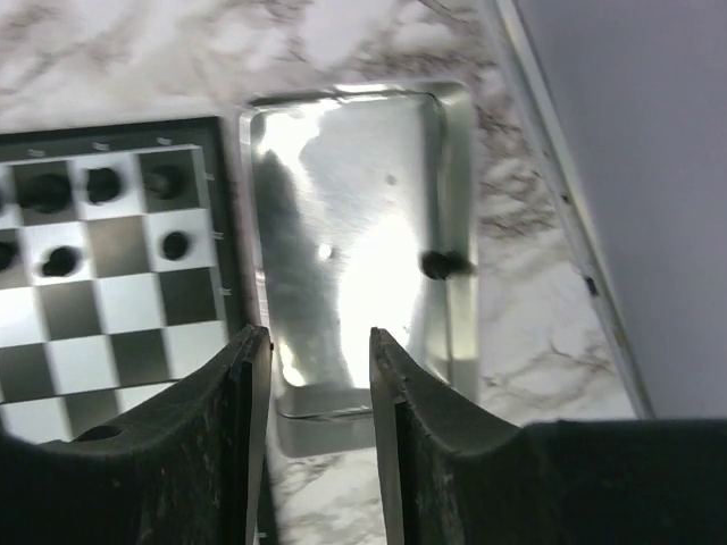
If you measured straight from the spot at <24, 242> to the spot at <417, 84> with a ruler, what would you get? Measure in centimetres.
22.9
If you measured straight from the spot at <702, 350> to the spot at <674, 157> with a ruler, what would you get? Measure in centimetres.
13.8
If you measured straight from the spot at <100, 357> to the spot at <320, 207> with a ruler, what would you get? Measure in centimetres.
14.9
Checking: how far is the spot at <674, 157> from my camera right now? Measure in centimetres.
26.6
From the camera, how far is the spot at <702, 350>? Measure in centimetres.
32.8
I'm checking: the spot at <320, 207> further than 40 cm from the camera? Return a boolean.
False
